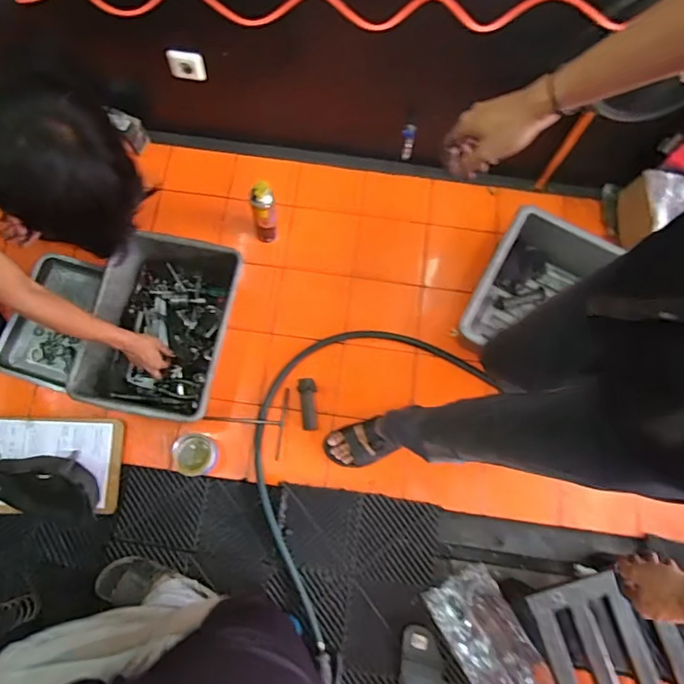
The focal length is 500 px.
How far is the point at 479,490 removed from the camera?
126.3cm

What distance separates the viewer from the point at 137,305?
4.274 ft

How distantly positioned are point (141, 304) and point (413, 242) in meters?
0.77

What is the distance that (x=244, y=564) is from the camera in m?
1.18

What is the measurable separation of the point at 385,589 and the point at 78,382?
88.1 centimetres

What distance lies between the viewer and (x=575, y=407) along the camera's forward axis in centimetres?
65.8

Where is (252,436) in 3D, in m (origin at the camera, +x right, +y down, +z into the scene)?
(-0.225, 0.237, 1.244)

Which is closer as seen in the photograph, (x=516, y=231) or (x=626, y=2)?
(x=626, y=2)

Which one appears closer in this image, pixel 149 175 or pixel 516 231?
pixel 516 231

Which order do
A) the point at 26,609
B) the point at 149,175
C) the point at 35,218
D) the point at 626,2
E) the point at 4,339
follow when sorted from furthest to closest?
the point at 149,175
the point at 4,339
the point at 26,609
the point at 626,2
the point at 35,218

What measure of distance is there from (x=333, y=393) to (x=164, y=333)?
46.6 cm

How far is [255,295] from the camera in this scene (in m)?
1.38

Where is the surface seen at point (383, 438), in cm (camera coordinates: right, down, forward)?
(10.0, 23.5, 121.3)

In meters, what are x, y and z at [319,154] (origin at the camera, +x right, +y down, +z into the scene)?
(-0.066, -0.551, 1.483)

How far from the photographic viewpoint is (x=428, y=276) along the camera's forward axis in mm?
1430

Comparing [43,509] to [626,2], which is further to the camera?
[43,509]

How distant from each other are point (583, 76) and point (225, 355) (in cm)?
103.0

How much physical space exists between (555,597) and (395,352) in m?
0.66

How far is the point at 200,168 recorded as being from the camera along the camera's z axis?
57.44 inches

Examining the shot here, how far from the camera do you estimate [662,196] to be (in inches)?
49.05

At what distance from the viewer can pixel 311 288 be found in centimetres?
139.8

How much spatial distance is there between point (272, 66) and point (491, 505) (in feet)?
3.99

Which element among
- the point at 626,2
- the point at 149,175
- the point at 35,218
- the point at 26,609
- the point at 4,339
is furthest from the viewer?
the point at 149,175
